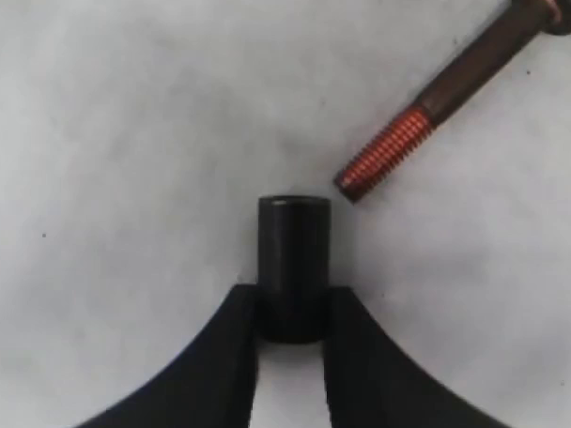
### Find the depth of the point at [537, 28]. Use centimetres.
It's 10.9 cm away.

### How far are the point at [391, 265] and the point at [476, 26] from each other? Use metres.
Close to 0.066 m.

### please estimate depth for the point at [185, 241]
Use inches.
The depth is 4.8 in.

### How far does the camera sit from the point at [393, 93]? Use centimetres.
Close to 12.0 cm.

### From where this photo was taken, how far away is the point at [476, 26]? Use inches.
4.7 in.

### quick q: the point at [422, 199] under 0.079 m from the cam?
no

